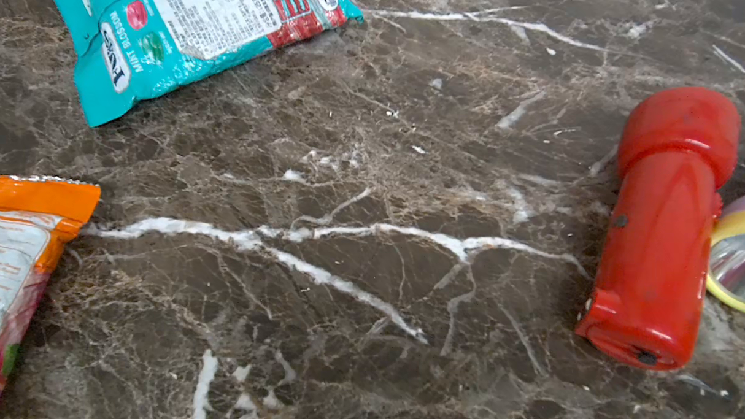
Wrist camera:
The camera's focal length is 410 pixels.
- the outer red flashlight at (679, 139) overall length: 12 centimetres
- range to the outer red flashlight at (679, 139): 18 centimetres
